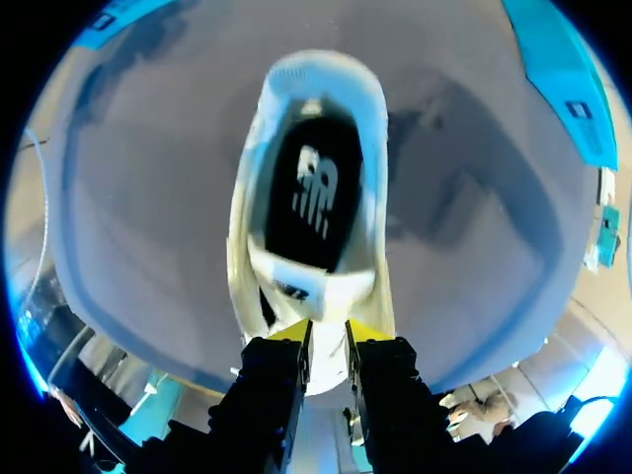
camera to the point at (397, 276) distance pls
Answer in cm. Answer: 21.0 centimeters.
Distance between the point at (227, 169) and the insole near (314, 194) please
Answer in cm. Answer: 8.9 centimeters.
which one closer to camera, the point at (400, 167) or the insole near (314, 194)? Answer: The insole near (314, 194).
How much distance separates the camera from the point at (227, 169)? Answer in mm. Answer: 160 millimeters.
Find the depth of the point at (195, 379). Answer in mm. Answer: 262 millimeters.
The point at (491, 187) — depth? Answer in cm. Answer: 18.4 centimeters.
